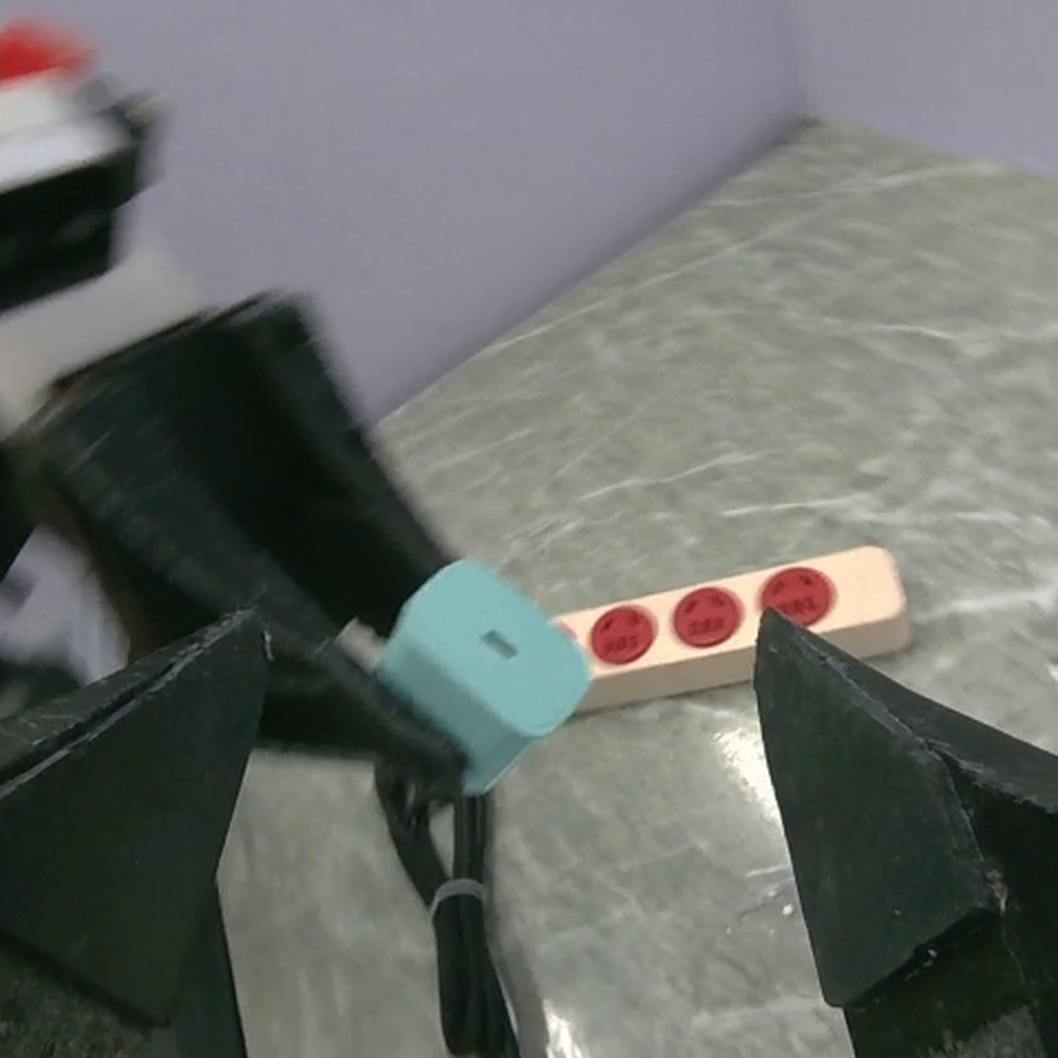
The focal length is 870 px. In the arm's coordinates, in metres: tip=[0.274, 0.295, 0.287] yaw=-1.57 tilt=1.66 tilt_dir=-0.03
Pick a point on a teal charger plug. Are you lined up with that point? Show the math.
Teal charger plug: at (471, 652)
Where the gripper would land if lowered straight down: (807, 1047)
Error right in the picture ~ -0.022 m
Error up in the picture ~ 0.022 m
Picture right, in the arm's axes = (cos(yaw), sin(yaw)) = (cos(-1.57), sin(-1.57)) = (0.001, -1.000)
Picture up, in the arm's axes = (-sin(yaw), cos(yaw)) = (1.000, 0.001)
Move = error right * picture right + error up * picture up = -0.022 * (0.001, -1.000) + 0.022 * (1.000, 0.001) = (0.022, 0.022) m
New position = tip + move = (0.274, 0.295) + (0.022, 0.022) = (0.296, 0.317) m
Distance to move = sqrt(0.022**2 + 0.022**2) = 0.031 m
Lined up (within 0.02 m)? 0.031 >= 0.02, so no
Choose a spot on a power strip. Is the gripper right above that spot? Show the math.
Power strip: at (679, 641)
Where the gripper would land if lowered straight down: (807, 1047)
Error right in the picture ~ -0.022 m
Error up in the picture ~ 0.176 m
Picture right, in the arm's axes = (cos(yaw), sin(yaw)) = (cos(-1.57), sin(-1.57)) = (0.001, -1.000)
Picture up, in the arm's axes = (-sin(yaw), cos(yaw)) = (1.000, 0.001)
Move = error right * picture right + error up * picture up = -0.022 * (0.001, -1.000) + 0.176 * (1.000, 0.001) = (0.176, 0.022) m
New position = tip + move = (0.274, 0.295) + (0.176, 0.022) = (0.450, 0.317) m
Distance to move = sqrt(0.176**2 + 0.022**2) = 0.177 m
Lined up (within 0.02 m)? 0.177 >= 0.02, so no
